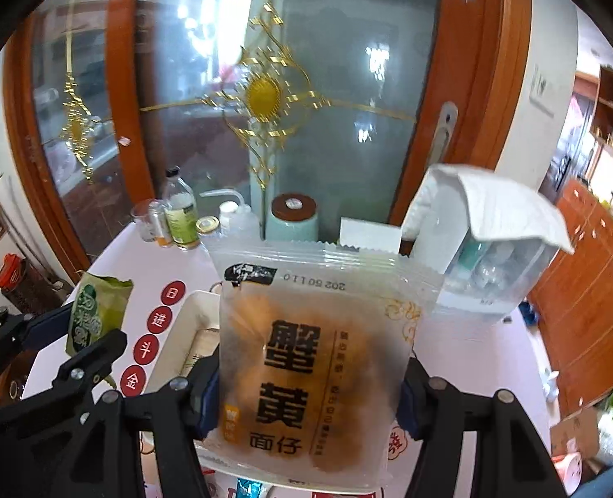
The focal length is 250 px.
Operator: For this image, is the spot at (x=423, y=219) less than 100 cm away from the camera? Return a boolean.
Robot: true
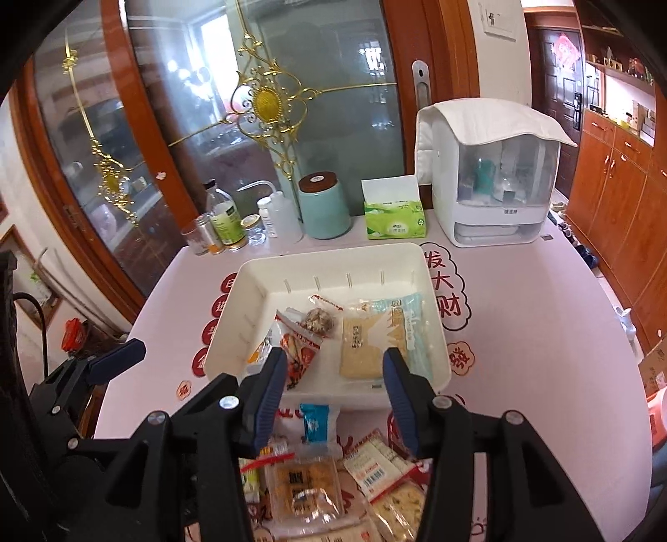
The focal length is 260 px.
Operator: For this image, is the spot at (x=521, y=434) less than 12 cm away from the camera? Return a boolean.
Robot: true
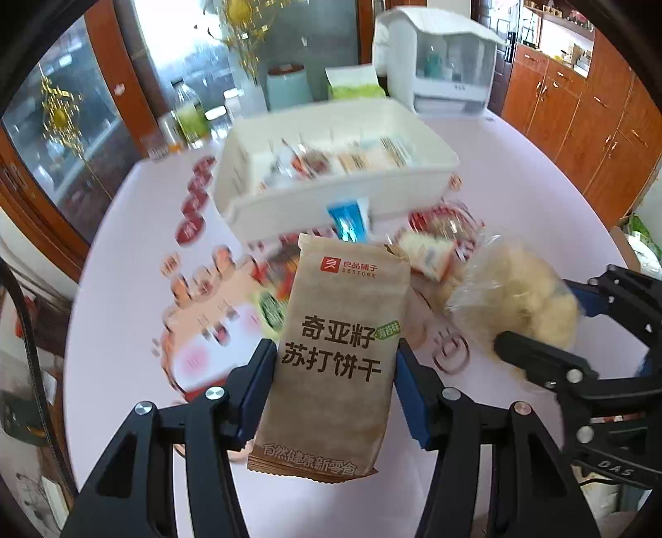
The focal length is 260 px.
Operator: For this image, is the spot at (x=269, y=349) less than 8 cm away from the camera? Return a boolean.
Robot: false
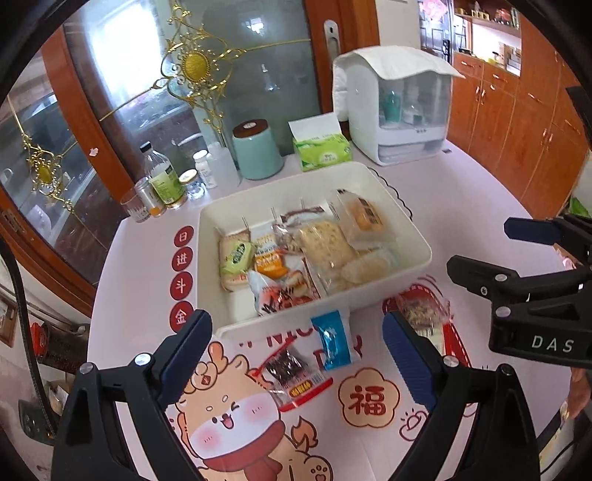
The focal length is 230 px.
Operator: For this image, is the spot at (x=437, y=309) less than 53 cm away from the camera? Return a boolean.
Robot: true
